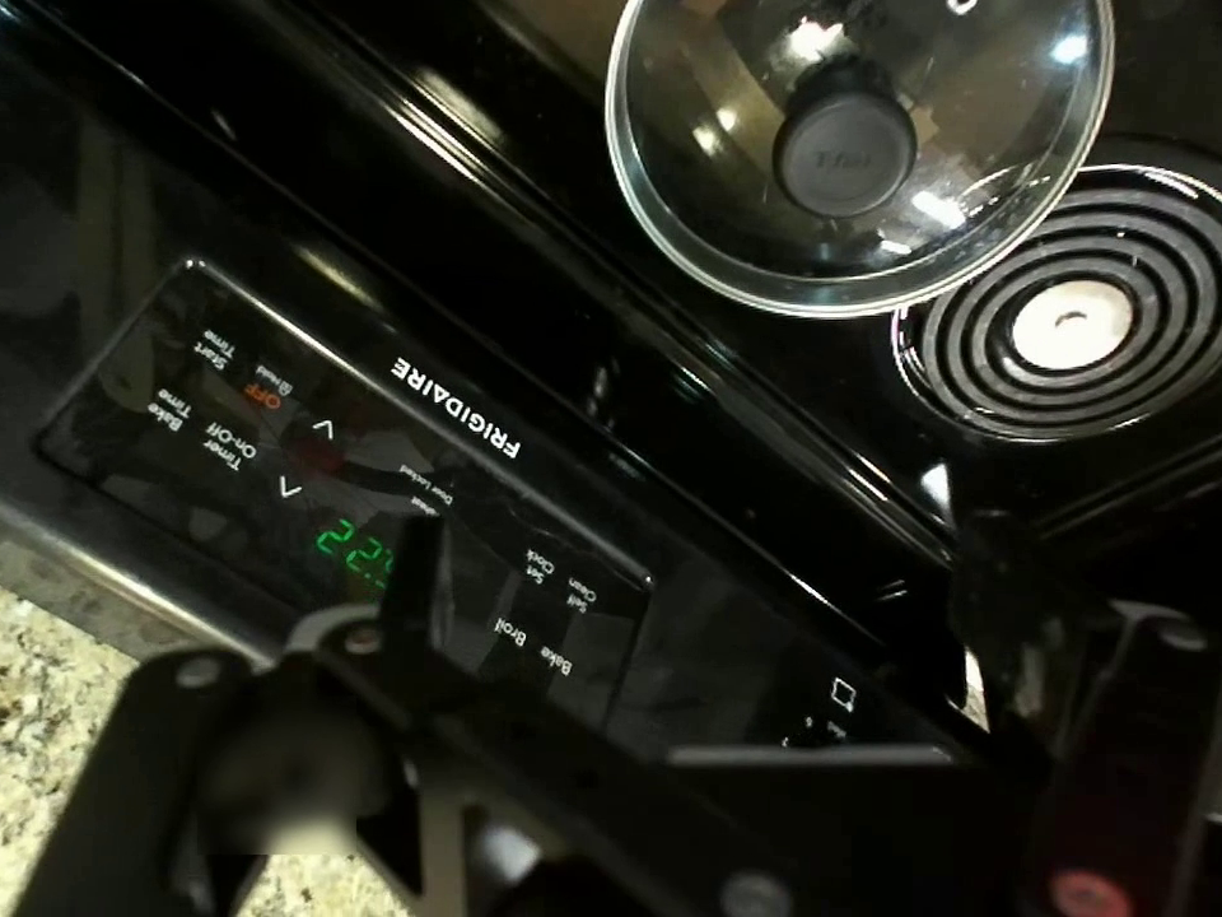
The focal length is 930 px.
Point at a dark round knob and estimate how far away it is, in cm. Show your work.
Location: (845, 142)
Edges: (775, 152), (915, 152)
Size in the image = 915 - 775 = 140 px
Physical size ~ 5.2 cm
Depth = focal length * physical size / size in the image = 930 * 5.2 / 140 = 34.5 cm
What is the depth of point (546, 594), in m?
0.373
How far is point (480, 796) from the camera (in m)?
0.087
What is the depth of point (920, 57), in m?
0.410
